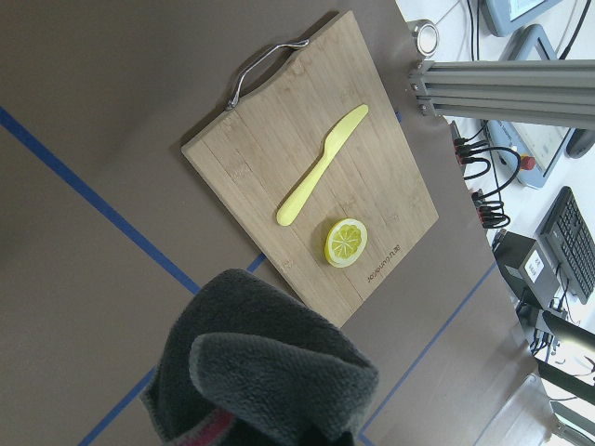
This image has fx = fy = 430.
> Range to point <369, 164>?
54.2 cm
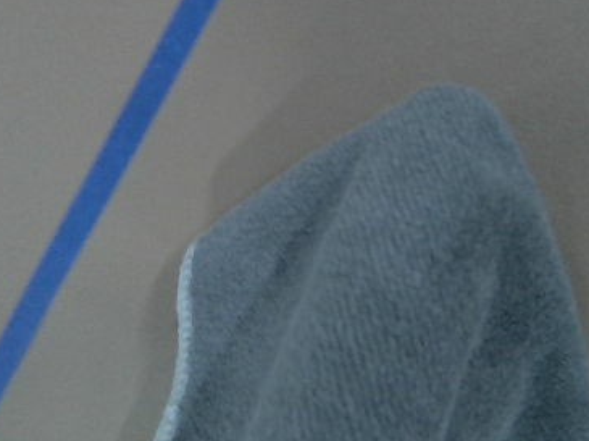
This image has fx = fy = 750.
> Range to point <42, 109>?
22.8 cm
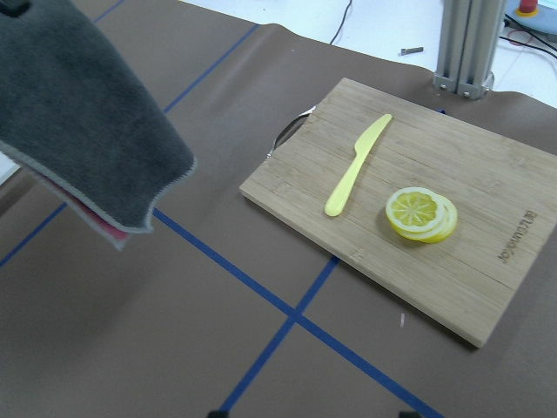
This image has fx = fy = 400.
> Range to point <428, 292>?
40.6 cm
